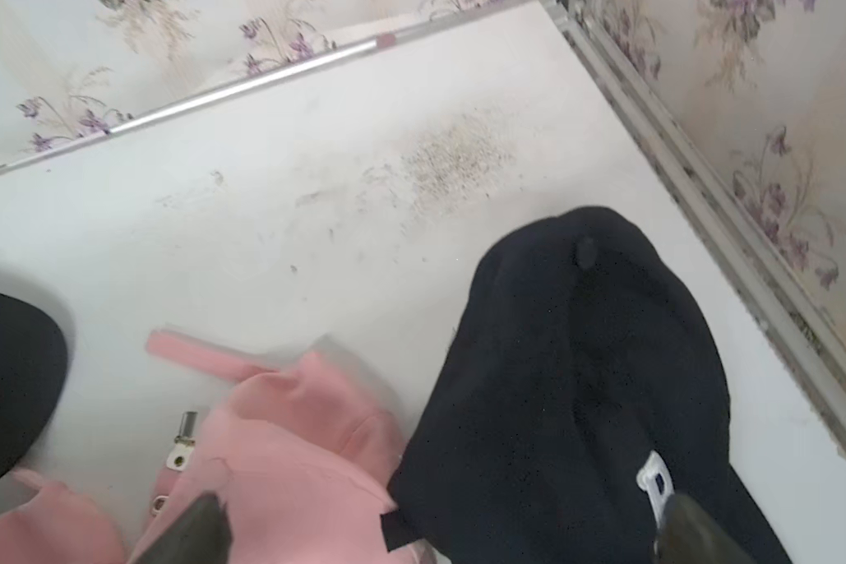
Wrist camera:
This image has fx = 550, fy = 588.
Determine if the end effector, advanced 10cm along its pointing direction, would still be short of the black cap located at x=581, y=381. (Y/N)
Y
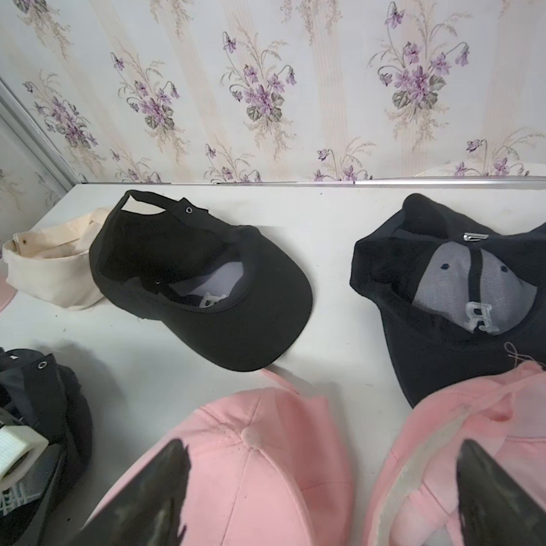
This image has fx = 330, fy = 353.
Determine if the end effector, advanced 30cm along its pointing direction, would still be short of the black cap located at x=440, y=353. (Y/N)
N
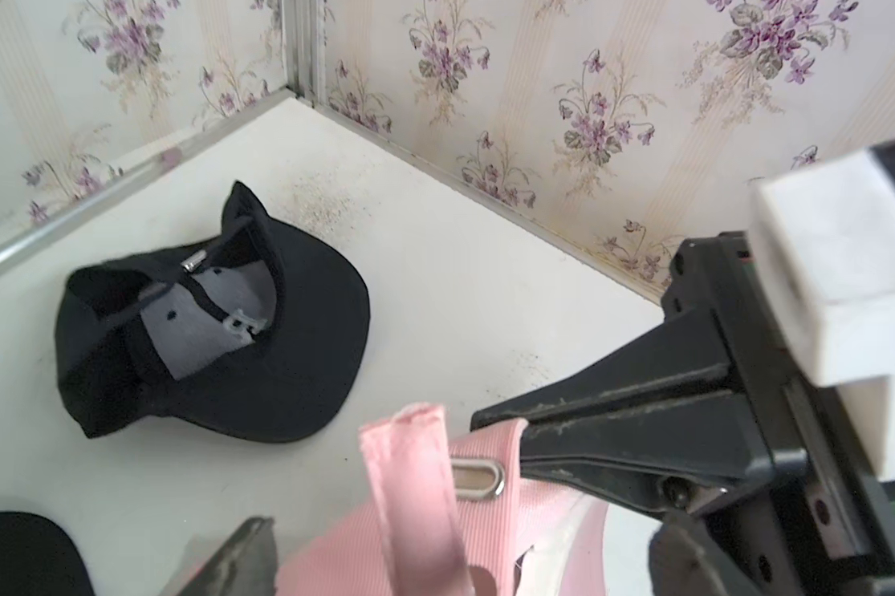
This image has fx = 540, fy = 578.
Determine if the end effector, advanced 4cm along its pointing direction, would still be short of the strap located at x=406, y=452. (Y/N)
N
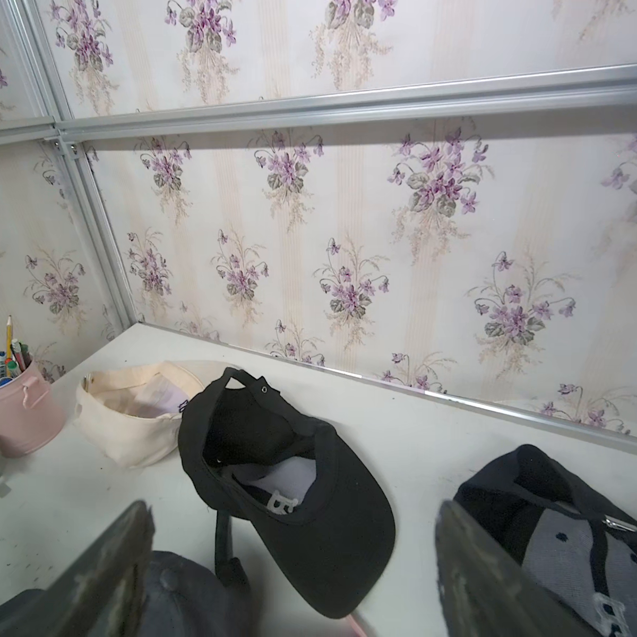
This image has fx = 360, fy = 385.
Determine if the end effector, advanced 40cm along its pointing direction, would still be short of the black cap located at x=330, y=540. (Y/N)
N
